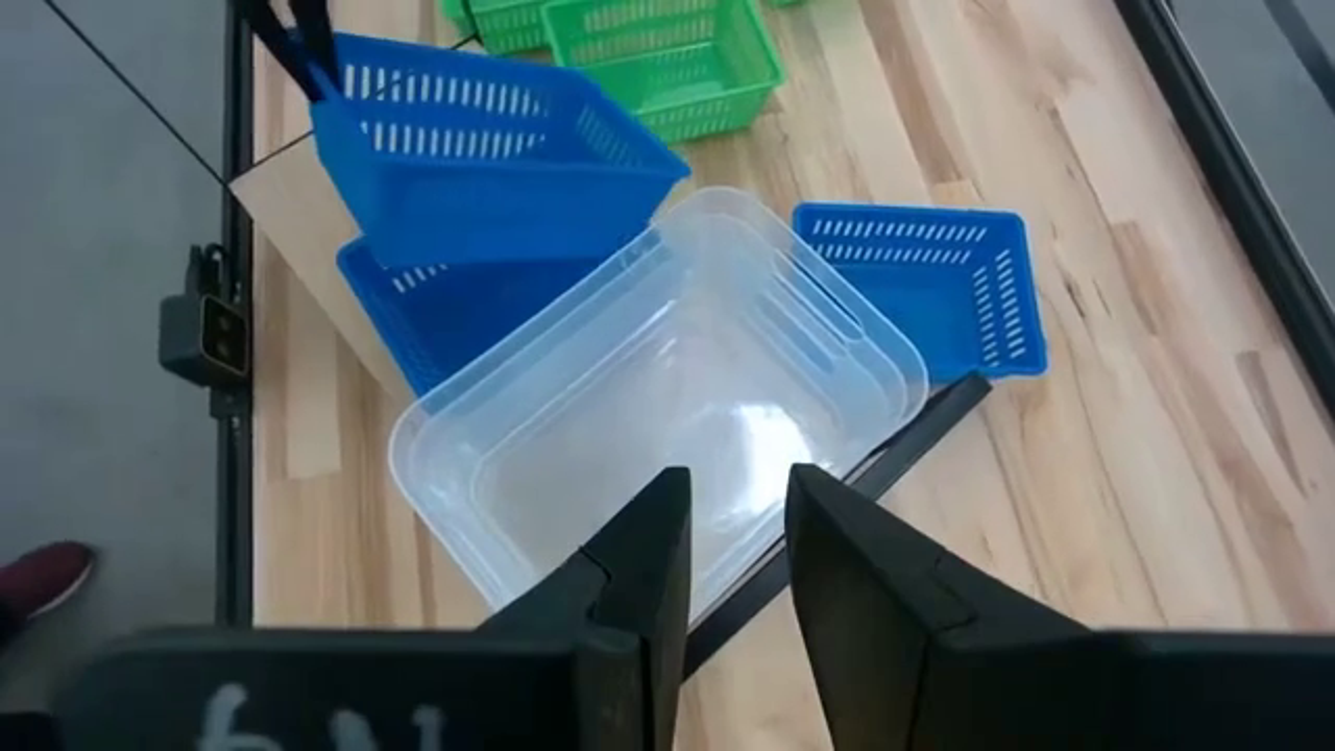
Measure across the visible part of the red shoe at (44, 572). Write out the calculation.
True size ≈ 10.0 cm
Edge pixels: (34, 552), (60, 604)
Size in the image = √((60 - 34)² + (604 - 552)²) = 58 px
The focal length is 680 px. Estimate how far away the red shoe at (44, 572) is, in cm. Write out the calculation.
Depth = focal length · true size / size in the image = 680 · 10.0 / 58 = 117.2 cm
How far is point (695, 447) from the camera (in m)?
0.400
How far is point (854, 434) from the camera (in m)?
0.368
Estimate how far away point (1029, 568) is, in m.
0.429
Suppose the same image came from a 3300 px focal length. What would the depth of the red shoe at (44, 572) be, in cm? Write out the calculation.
Depth = focal length · true size / size in the image = 3300 · 10.0 / 58 = 569.0 cm
